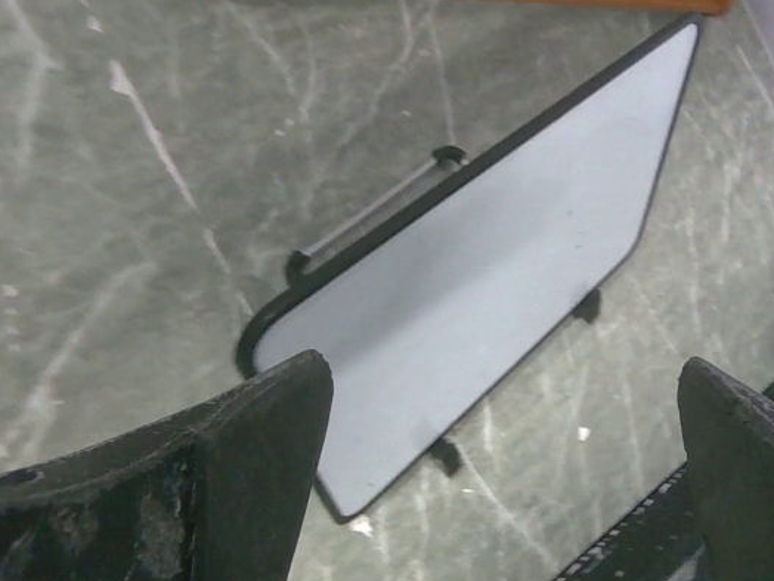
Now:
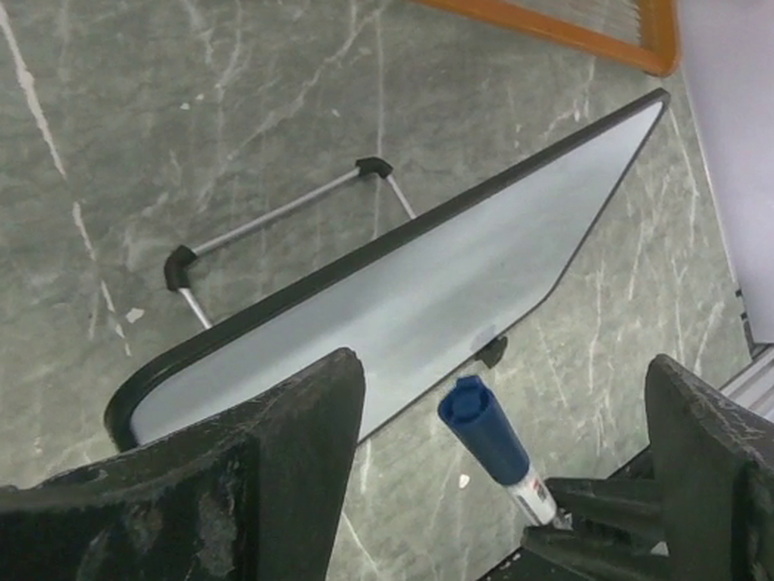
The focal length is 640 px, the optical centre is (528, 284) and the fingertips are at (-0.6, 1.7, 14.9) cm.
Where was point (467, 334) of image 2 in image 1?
[557, 293]
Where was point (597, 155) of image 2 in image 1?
[636, 90]
